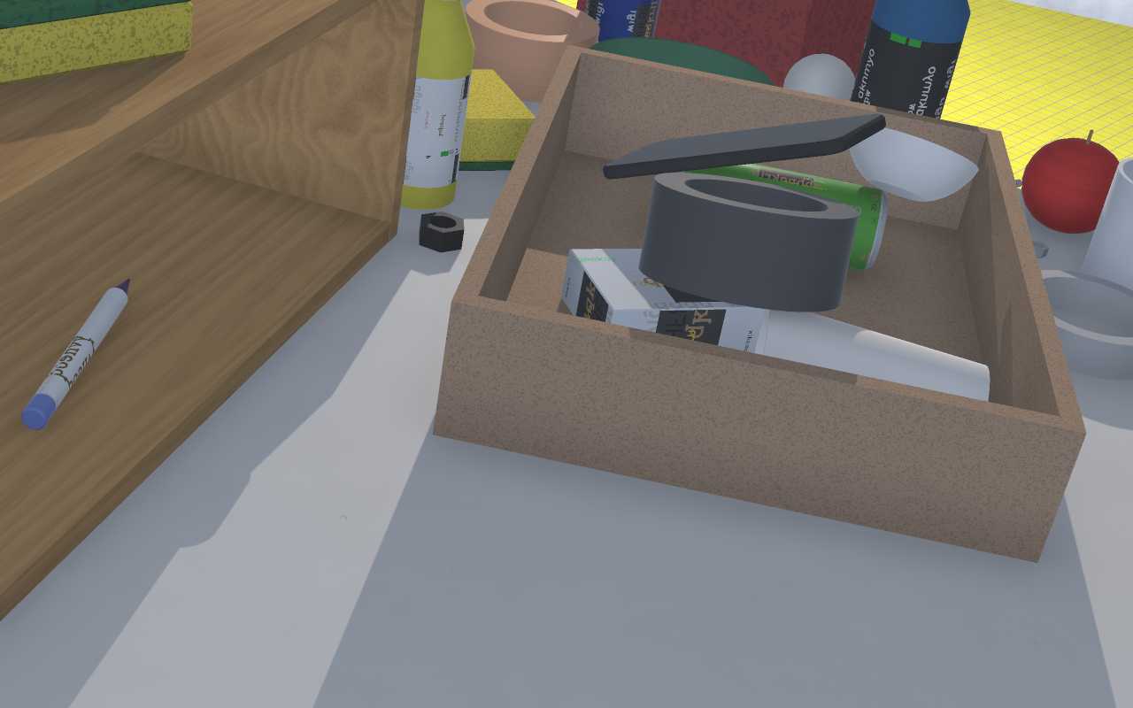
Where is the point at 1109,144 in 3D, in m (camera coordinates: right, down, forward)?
(1.137, -0.438, 3.377)

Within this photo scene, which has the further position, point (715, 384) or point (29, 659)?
point (715, 384)

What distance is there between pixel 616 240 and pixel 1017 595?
1.203 feet

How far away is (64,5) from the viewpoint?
63.5cm

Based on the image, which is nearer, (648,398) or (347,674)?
(347,674)

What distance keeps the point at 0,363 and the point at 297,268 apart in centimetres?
18.4

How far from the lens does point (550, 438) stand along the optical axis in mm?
784

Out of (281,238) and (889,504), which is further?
(281,238)

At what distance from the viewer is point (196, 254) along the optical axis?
88.8 cm

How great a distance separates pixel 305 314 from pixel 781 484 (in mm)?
272

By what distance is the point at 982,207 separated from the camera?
1043 millimetres

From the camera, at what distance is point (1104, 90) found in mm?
3703

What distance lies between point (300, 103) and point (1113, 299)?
521mm

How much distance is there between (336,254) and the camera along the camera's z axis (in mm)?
915

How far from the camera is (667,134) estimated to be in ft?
3.654

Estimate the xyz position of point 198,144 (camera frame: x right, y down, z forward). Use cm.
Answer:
(-22.3, -12.7, 97.6)

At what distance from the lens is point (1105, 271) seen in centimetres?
104.7
